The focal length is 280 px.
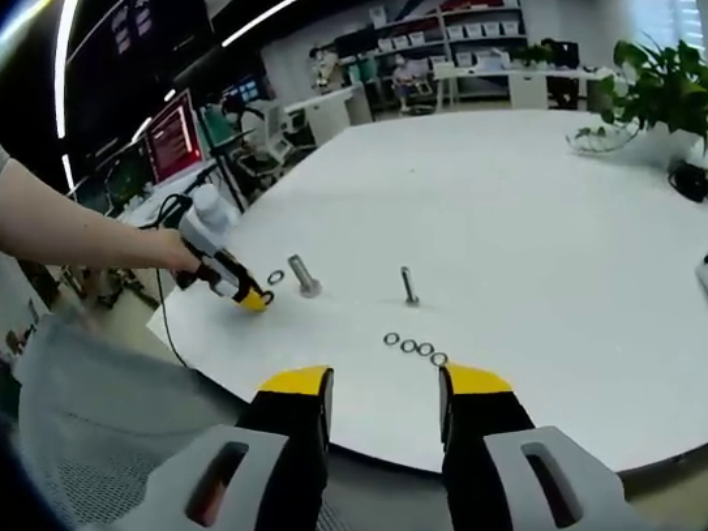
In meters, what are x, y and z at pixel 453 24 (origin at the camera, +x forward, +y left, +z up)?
(3.132, -1.616, 4.104)

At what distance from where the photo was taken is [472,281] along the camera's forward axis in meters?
0.333

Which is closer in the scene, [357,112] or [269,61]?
[357,112]

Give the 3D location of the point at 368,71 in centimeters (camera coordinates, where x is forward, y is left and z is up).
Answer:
(329.9, -16.1, 281.4)

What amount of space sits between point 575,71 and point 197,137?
3528 millimetres

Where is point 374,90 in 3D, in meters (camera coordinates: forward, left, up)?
(4.081, -0.317, 3.007)

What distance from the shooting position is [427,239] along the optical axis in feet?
1.393

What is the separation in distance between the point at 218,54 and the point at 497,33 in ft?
14.318

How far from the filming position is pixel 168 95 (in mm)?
2967

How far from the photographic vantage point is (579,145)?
1.508ft

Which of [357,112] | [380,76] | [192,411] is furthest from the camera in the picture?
[380,76]

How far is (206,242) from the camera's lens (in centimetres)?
31.7

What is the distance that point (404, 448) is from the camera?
0.213 meters

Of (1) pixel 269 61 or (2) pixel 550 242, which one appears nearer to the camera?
(2) pixel 550 242

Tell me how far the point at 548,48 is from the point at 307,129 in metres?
3.293

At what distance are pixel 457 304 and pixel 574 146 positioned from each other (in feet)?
1.938

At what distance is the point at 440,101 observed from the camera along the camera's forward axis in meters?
2.582

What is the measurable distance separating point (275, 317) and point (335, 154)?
0.704 metres

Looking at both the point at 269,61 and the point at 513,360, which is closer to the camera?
the point at 513,360

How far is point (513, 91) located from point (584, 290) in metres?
2.724

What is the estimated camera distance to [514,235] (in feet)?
1.195

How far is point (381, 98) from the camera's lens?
13.697 ft

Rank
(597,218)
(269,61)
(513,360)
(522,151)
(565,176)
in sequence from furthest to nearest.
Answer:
(269,61)
(522,151)
(565,176)
(597,218)
(513,360)
